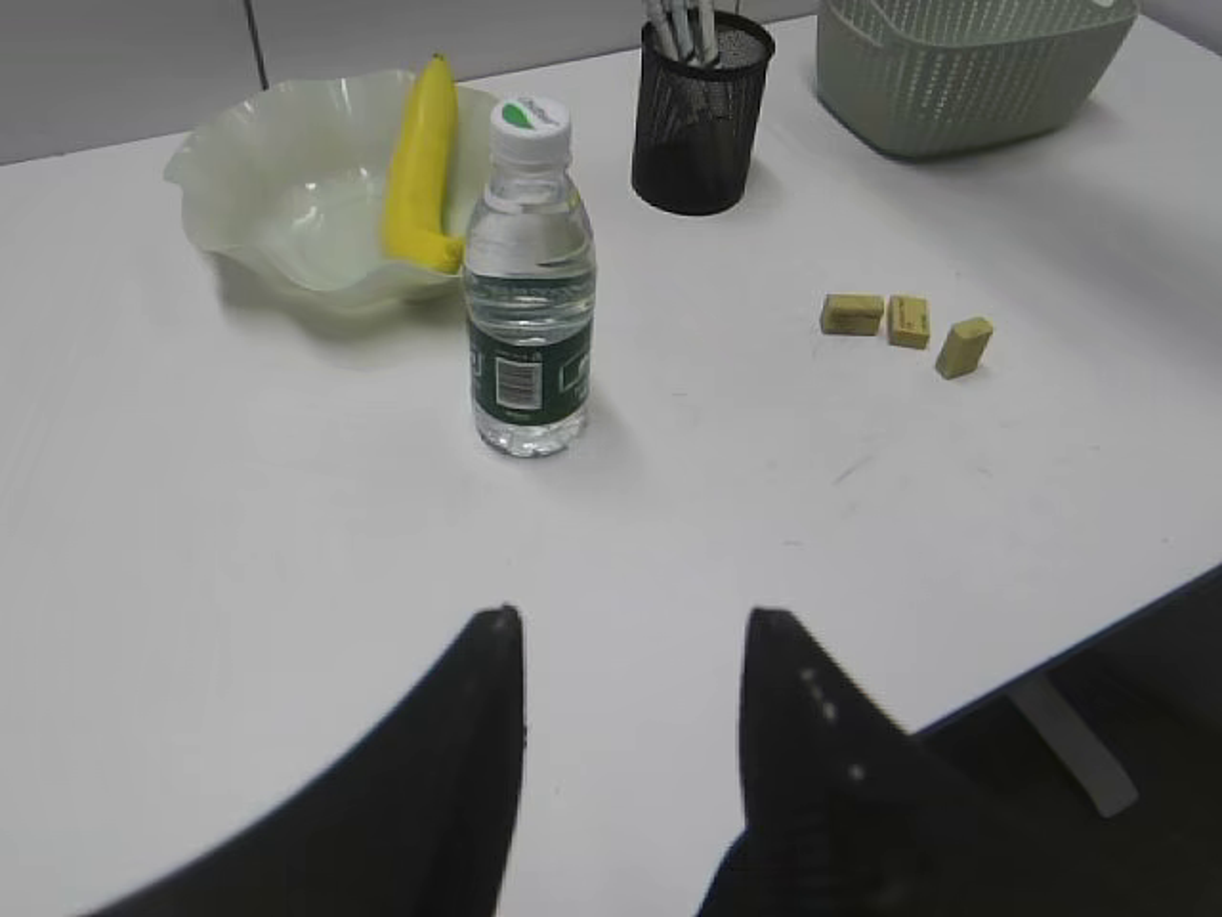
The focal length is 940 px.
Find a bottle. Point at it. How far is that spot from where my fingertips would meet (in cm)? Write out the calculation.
Where the fingertips would meet: pixel (632, 700), depth ≈ 12.0 cm
Bottle: pixel (527, 268), depth ≈ 38.5 cm
Forward = object depth − fingertip depth = 38.5 − 12.0 = 26.5 cm
Right of the fingertips ≈ -3.7 cm
Down from the fingertips ≈ -9.9 cm
Distance = √(forward² + right² + down²) = √(26.5² + (-3.7)² + (-9.9)²) = 28.5 cm
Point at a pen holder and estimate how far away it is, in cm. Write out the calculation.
Pixel: (697, 113)
Opposite edges: (638, 108), (756, 117)
Apparent size = √((756 − 638)² + (117 − 108)²) = 118 px
Physical size ≈ 7.4 cm
Distance = focal length × physical size / apparent size = 940 × 7.4 / 118 = 58.9 cm
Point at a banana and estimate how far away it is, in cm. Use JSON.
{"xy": [413, 237], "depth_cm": 51.7}
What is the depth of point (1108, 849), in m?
1.049
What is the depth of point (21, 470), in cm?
44.4
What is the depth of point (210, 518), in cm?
43.2
